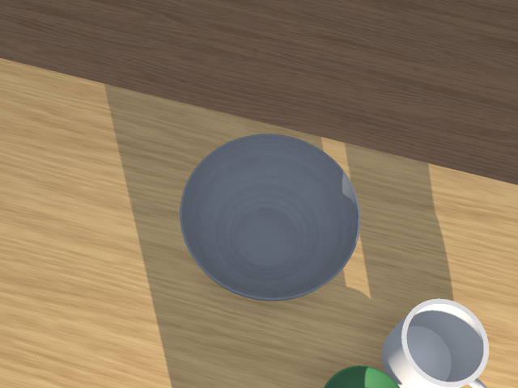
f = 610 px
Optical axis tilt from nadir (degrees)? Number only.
26
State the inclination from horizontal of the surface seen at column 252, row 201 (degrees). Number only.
37
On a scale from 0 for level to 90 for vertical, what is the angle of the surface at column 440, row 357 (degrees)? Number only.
0
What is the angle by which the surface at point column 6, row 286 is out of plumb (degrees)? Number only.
90
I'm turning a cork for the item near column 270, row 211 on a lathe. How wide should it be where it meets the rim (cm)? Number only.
18.6
